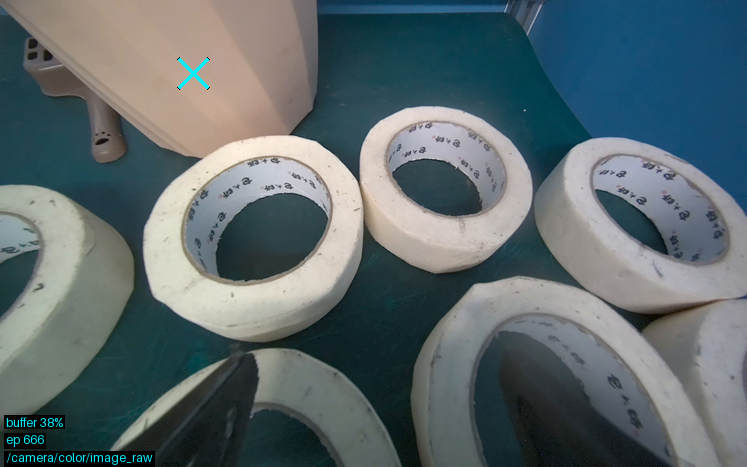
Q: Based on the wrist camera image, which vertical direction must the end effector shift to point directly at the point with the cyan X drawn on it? Up
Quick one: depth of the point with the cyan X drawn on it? Around 0.150 meters
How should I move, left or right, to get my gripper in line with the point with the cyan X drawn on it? Left
